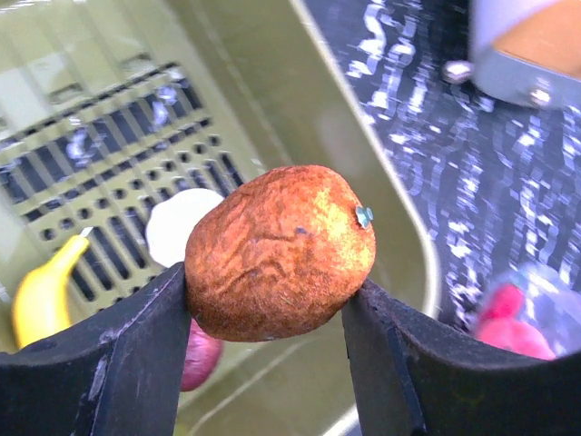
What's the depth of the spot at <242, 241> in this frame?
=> About 0.112 metres.
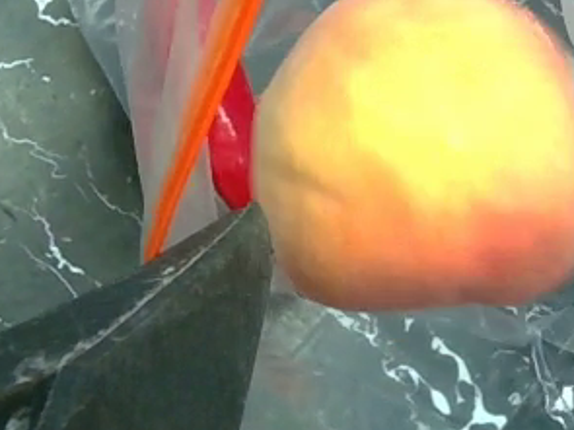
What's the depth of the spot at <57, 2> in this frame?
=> About 0.362 metres.
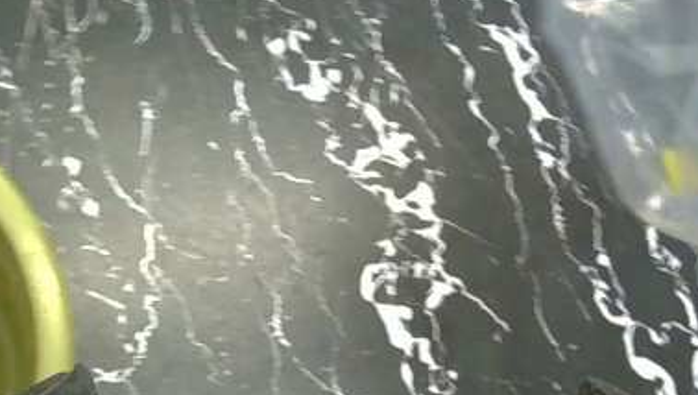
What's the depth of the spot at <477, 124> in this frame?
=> About 0.467 metres.
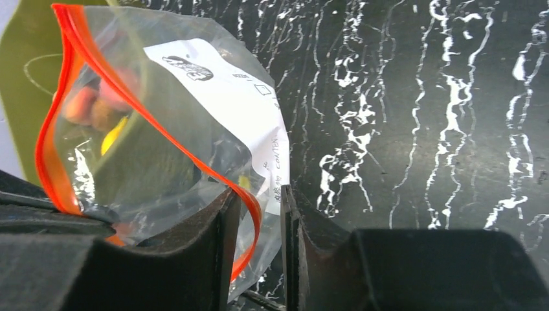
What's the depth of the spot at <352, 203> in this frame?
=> About 0.353 metres.
